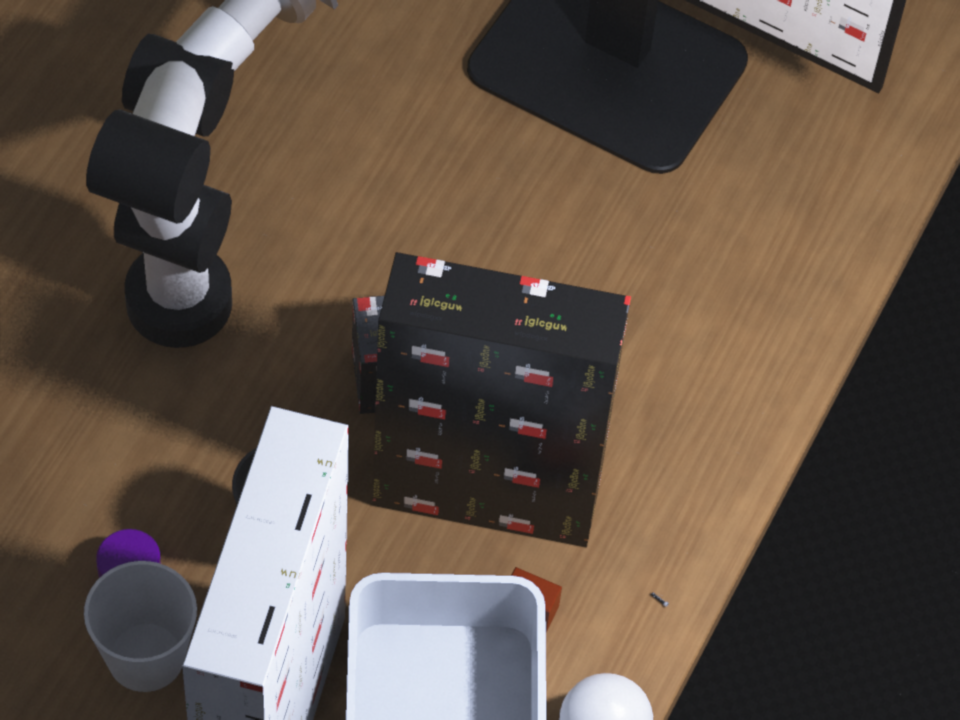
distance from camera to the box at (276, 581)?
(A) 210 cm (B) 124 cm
(A)
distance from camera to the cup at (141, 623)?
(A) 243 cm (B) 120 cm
(A)
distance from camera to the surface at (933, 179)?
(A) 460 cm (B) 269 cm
(B)
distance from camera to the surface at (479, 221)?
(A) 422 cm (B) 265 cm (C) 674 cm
(B)
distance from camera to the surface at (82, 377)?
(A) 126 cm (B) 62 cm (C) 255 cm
(C)
